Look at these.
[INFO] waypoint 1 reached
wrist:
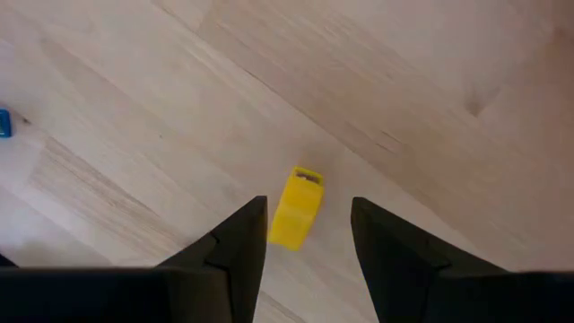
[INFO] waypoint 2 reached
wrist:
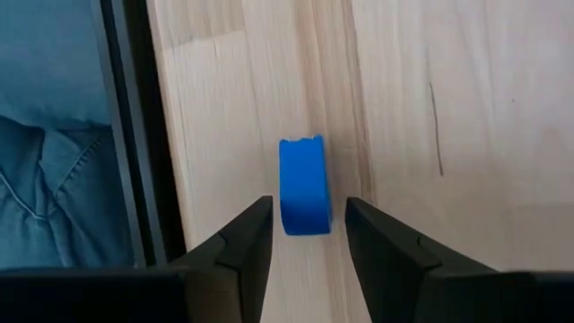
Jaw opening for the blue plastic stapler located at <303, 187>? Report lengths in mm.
17 mm

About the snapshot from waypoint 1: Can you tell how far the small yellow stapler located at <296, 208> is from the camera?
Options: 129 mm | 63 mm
129 mm

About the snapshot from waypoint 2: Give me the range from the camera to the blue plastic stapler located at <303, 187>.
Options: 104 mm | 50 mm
104 mm

